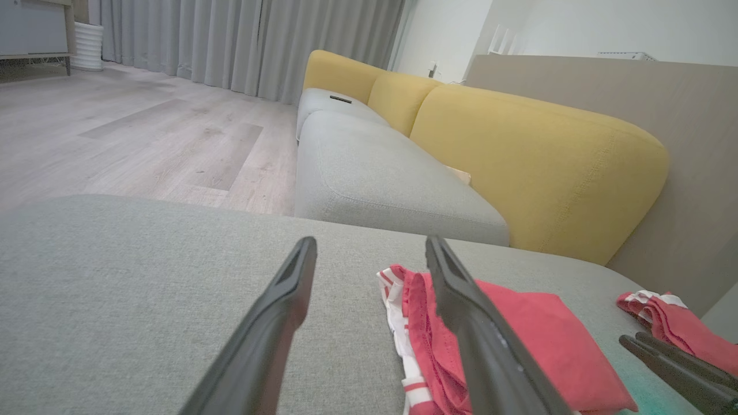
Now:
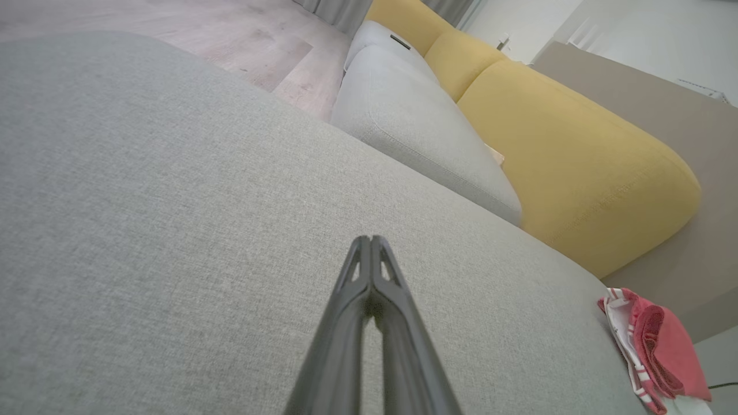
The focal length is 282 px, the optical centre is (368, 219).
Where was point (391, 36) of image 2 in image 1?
[330, 96]
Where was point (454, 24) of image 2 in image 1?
[385, 66]
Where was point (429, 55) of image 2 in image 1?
[371, 101]
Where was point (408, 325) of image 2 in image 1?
on the gripper
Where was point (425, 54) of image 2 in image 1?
[367, 101]
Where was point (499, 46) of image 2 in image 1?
[430, 74]
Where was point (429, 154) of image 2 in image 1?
[396, 202]
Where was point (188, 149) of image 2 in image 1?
[118, 330]
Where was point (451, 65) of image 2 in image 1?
[393, 104]
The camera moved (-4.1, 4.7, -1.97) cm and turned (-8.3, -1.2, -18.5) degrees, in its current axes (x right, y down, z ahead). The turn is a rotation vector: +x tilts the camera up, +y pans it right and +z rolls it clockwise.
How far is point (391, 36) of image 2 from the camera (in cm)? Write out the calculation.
Match in image 1: (330, 96)
Lens distortion: small
With the camera's turn undone = (330, 96) rotated by (8.3, 1.2, 18.5) degrees = (384, 39)
Shift in x = 384 − 391 = -7 px, too small to triangulate
Depth ≈ 189.9 cm
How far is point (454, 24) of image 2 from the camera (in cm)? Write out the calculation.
Match in image 1: (385, 66)
Lens distortion: small
With the camera's turn undone = (385, 66) rotated by (8.3, 1.2, 18.5) degrees = (452, 24)
Shift in x = 452 − 454 = -2 px, too small to triangulate
Depth ≈ 320.8 cm
